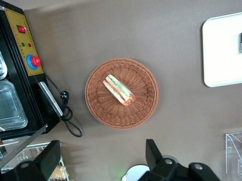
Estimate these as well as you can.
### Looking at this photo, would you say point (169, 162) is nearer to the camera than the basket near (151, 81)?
yes

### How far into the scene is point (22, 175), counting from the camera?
roughly 90 millimeters

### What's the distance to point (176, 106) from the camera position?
roughly 641 millimeters

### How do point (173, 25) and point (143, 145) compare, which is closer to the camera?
point (173, 25)

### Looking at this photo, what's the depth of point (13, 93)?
roughly 550 millimeters

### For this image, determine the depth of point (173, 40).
roughly 574 millimeters

